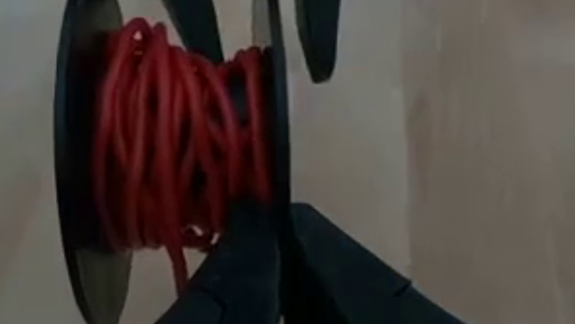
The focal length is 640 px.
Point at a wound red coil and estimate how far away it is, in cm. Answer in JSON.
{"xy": [180, 149], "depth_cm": 11.0}
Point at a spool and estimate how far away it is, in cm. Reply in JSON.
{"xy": [98, 266], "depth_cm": 11.4}
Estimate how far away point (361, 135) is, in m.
0.24
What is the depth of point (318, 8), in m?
0.14
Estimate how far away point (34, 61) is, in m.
0.30
